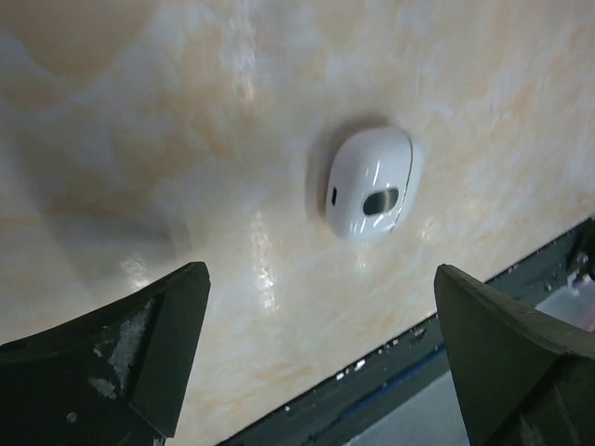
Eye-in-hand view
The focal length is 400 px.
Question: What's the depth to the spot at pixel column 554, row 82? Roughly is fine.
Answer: 0.24 meters

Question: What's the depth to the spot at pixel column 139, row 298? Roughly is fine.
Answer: 0.11 meters

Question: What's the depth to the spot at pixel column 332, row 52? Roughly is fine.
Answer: 0.15 meters

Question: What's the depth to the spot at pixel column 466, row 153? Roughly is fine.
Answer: 0.23 meters

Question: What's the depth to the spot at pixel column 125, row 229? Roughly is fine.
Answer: 0.14 meters

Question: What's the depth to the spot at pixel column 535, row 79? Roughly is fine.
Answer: 0.23 meters

